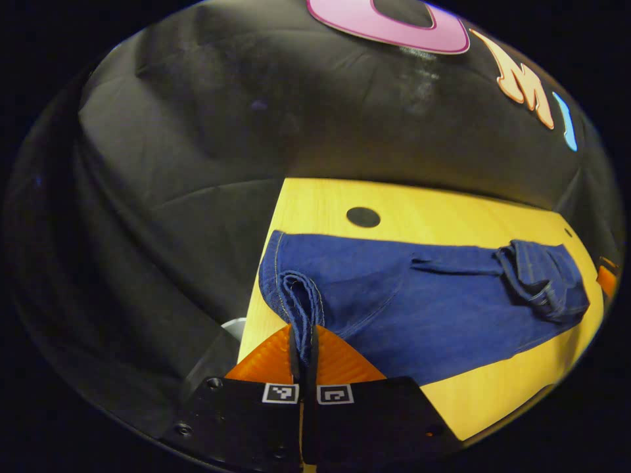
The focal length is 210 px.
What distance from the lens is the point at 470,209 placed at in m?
0.361

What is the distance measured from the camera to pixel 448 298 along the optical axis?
0.190 meters

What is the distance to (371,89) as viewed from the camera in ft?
0.794

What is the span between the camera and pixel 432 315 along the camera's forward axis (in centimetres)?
17.5

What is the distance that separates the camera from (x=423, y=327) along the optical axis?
0.540 ft

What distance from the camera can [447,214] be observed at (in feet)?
1.105

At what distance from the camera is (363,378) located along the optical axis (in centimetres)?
7.0

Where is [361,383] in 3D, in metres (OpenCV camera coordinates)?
(0.018, 0.064, 0.061)

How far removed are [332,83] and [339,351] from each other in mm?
360

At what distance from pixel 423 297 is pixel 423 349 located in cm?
6.6

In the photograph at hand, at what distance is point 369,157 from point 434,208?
161 millimetres

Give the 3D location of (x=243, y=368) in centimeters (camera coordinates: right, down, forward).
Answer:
(-3.3, 6.9, 7.5)

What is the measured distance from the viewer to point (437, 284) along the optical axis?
8.06 inches

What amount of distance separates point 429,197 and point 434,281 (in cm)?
24.6

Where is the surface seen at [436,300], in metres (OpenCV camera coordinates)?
(0.131, 0.077, 0.189)

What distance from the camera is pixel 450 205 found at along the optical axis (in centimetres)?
36.3

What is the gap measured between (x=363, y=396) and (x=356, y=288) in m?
0.145
